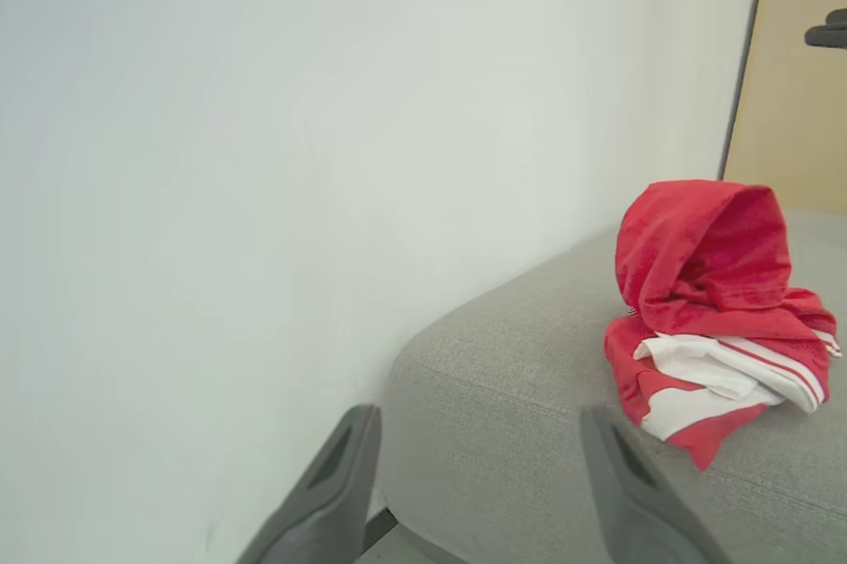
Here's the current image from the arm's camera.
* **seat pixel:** <812, 508>
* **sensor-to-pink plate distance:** not in frame
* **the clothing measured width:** 15.7 cm
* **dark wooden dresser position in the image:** can't see any dark wooden dresser
